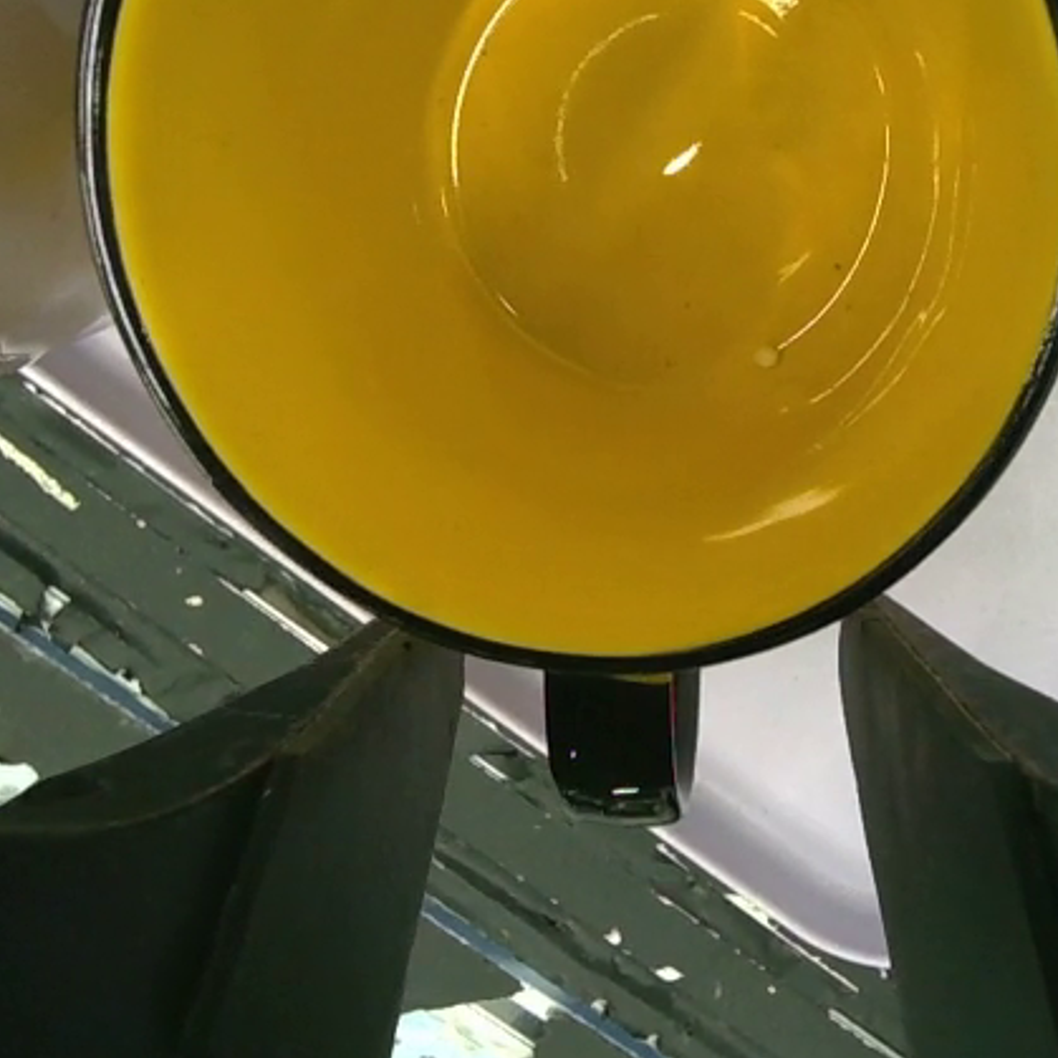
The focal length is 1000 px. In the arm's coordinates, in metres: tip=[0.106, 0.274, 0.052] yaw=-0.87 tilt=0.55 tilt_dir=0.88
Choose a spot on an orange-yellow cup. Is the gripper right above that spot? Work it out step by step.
Orange-yellow cup: at (589, 231)
Spot straight below the gripper: (648, 609)
Error right in the image ≈ -0.011 m
Error up in the image ≈ 0.054 m
Image right, in the arm's axes = (cos(yaw), sin(yaw)) = (cos(-0.87), sin(-0.87)) = (0.645, -0.764)
Image up, in the arm's axes = (-sin(yaw), cos(yaw)) = (0.764, 0.645)
Move = error right * image right + error up * image up = -0.011 * (0.645, -0.764) + 0.054 * (0.764, 0.645) = (0.034, 0.043) m
New position = tip + move = (0.106, 0.274) + (0.034, 0.043) = (0.140, 0.317) m
Distance to move = sqrt(0.034^2 + 0.043^2) = 0.055 m
Lined up (within 0.02 m)? 0.055 >= 0.02, so no
